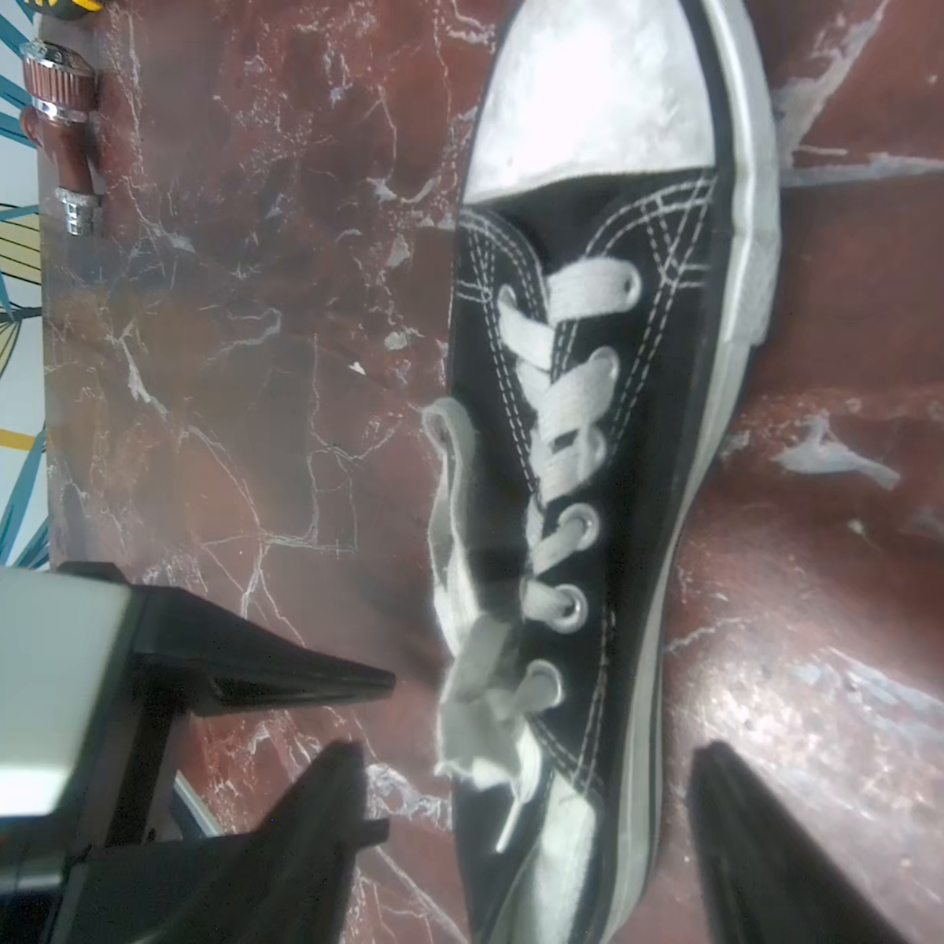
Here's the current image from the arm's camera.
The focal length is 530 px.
[request] What distance is the scuffed white toe cap from the robot's fingertips? (in centimeters)
[reply] 12.3 cm
